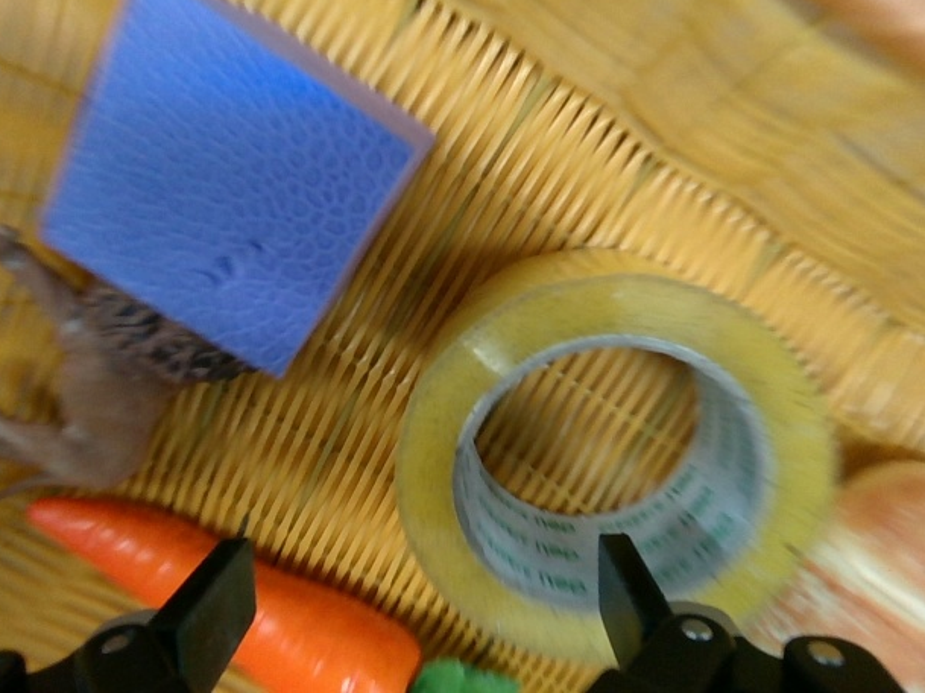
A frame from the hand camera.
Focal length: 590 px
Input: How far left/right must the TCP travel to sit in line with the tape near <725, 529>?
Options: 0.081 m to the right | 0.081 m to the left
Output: 0.081 m to the right
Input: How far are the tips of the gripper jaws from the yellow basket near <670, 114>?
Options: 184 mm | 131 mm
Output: 131 mm
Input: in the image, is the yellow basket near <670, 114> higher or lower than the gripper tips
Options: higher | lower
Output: higher
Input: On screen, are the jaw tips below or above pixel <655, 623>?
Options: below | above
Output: above
